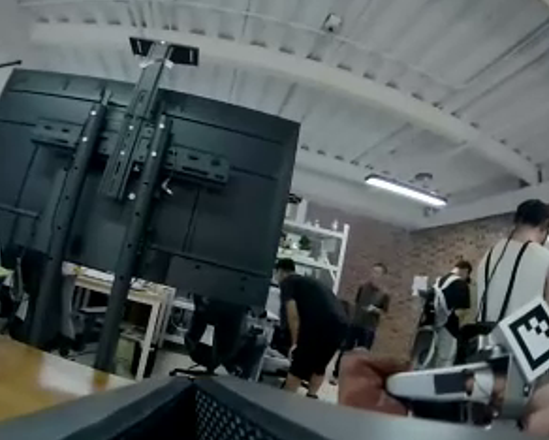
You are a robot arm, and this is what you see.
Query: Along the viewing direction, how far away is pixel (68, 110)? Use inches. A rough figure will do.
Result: Roughly 32 inches from the viewpoint.
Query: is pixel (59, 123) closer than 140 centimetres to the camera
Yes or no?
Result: Yes.
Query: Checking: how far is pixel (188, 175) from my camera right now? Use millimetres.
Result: Depth: 835 millimetres.
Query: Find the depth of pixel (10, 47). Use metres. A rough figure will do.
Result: Its depth is about 1.55 metres.
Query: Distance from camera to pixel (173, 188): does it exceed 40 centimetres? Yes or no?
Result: Yes.
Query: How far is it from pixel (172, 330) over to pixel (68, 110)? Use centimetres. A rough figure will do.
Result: Around 323 centimetres, point to point.
